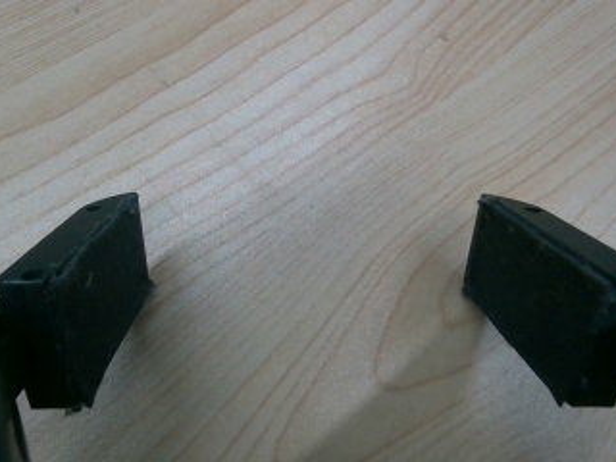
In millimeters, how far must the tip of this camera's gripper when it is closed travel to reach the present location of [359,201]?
15

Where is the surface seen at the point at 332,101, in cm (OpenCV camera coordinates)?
(0.7, -3.9, 12.6)

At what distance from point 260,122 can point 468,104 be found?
0.207ft

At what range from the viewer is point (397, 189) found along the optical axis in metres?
0.115

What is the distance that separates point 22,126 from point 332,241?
0.095 m

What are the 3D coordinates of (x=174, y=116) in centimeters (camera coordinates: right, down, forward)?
(-3.9, -3.4, 12.0)

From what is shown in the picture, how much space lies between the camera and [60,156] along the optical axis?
0.368 ft

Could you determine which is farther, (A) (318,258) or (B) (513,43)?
(B) (513,43)

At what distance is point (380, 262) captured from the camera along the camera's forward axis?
106mm

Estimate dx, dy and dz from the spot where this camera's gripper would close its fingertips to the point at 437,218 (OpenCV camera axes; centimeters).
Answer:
(3.2, -0.5, 0.1)

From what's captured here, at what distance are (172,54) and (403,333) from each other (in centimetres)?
10.8

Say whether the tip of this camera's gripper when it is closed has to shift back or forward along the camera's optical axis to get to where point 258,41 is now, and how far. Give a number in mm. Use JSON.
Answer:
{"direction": "forward", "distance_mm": 22}

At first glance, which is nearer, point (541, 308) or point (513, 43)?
point (541, 308)

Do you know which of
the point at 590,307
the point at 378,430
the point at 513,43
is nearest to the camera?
the point at 590,307

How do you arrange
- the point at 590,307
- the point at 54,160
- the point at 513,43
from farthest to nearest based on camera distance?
1. the point at 513,43
2. the point at 54,160
3. the point at 590,307

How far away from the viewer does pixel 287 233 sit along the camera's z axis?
10.8 centimetres

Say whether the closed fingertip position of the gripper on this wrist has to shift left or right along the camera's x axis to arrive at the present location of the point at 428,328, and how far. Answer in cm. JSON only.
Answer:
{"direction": "right", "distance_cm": 2.6}

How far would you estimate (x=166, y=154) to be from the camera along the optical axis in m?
0.115

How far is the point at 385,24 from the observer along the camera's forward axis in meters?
0.141

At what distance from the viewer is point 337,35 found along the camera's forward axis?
0.451 ft

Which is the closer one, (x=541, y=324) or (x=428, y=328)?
(x=541, y=324)

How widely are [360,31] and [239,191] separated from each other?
0.071m

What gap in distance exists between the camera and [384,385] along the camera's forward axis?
0.095 metres

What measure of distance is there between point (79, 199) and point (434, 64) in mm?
113

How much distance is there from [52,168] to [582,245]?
0.123 meters

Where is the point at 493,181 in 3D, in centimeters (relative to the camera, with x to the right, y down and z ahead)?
(5.1, -1.4, 11.9)

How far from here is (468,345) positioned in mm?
100
